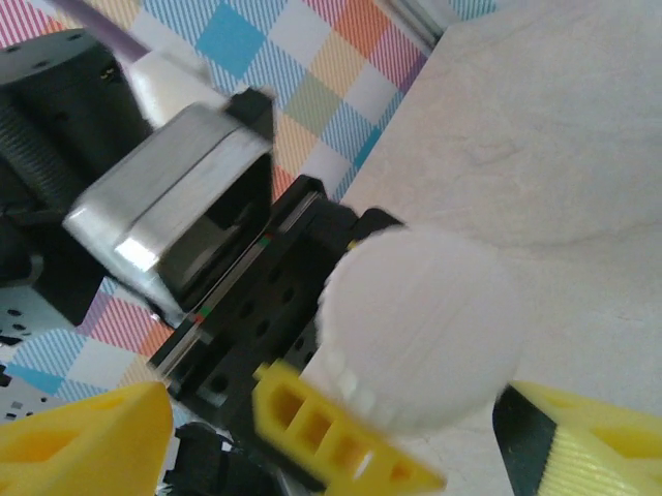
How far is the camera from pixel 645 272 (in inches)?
11.93

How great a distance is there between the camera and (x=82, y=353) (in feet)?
2.324

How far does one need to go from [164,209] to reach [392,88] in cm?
80.1

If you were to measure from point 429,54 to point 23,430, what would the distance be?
88.7 cm

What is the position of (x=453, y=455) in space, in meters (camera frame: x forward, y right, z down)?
(0.355, 0.112, 0.181)

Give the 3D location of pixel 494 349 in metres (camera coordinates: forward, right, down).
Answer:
(0.077, 0.032, 0.019)

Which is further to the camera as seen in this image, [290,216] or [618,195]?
[618,195]

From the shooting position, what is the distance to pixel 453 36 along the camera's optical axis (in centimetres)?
70.0

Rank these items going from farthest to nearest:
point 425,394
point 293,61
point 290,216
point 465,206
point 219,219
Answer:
point 293,61 > point 465,206 > point 290,216 > point 219,219 > point 425,394

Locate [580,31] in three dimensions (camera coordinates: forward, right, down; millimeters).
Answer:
(470, 298, -255)

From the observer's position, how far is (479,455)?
0.338 meters

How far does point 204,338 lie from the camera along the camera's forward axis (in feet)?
0.447

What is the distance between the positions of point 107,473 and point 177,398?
0.074 meters

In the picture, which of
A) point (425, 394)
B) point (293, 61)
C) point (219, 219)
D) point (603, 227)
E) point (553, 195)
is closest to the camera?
point (425, 394)

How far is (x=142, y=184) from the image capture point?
0.085m

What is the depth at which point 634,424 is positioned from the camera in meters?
0.070

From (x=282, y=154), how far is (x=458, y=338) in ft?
2.334

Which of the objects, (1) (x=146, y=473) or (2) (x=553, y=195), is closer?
(1) (x=146, y=473)

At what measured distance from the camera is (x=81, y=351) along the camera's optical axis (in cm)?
70.7

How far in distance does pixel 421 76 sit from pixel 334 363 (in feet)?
2.438

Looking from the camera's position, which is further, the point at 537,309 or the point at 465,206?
the point at 465,206

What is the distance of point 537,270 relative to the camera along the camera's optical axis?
375 millimetres

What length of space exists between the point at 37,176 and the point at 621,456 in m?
0.185
